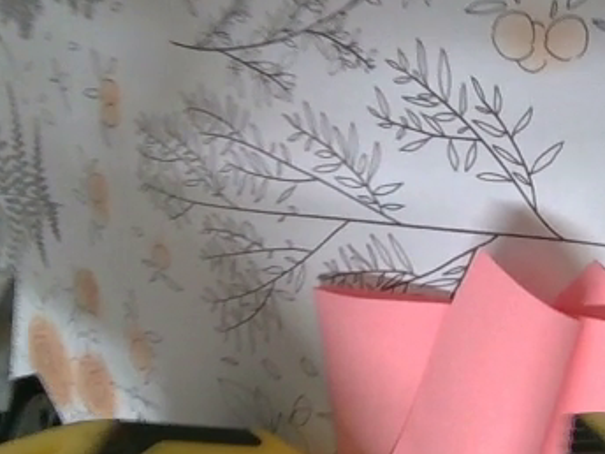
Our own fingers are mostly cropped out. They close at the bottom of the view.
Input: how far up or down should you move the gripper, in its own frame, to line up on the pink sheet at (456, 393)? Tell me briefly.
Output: It's 2.8 centimeters down in the gripper's frame.
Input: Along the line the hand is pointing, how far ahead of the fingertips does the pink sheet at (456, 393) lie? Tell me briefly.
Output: The pink sheet: 4.2 centimeters.
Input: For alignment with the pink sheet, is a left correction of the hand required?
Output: No.
